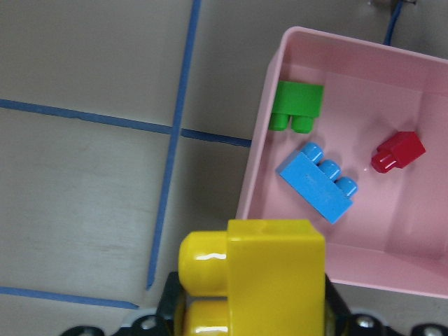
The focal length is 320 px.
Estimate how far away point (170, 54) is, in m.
0.400
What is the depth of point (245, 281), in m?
0.127
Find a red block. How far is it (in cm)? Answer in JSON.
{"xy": [403, 147], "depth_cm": 39.8}
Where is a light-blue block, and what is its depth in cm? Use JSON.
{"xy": [311, 178], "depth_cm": 39.6}
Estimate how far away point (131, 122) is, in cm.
40.6
